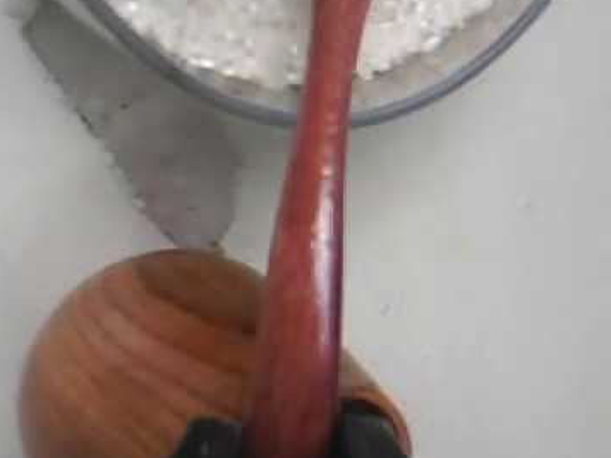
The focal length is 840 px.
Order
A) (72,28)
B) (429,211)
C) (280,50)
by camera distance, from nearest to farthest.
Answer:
1. (280,50)
2. (72,28)
3. (429,211)

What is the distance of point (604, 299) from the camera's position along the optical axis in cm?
37.6

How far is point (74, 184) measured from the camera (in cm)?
20.0

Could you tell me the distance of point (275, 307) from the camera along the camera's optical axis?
0.362 ft

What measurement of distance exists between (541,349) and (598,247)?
0.159ft

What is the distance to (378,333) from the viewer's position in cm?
29.1

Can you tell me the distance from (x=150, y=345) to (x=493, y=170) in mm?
163

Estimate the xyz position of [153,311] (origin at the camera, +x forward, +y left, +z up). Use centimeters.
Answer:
(17.8, 3.2, -1.7)

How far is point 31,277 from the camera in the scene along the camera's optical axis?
20.2cm

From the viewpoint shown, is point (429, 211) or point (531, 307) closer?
point (429, 211)

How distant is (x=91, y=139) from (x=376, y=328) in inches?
5.11

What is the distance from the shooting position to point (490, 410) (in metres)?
0.354

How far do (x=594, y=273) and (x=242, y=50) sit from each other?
0.254 metres

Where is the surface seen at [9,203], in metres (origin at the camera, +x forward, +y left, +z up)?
(0.192, 0.067, 0.006)

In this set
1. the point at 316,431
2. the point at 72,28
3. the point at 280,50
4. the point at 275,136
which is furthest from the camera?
the point at 275,136

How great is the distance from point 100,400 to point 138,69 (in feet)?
0.254

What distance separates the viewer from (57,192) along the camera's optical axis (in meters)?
0.198

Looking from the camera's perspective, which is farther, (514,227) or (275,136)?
(514,227)

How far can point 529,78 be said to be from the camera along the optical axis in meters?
0.288

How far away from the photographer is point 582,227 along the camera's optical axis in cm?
34.3

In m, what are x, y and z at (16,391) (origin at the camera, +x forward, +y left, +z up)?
(0.211, 0.073, -0.041)

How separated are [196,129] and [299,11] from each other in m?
0.063

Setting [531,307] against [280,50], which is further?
[531,307]
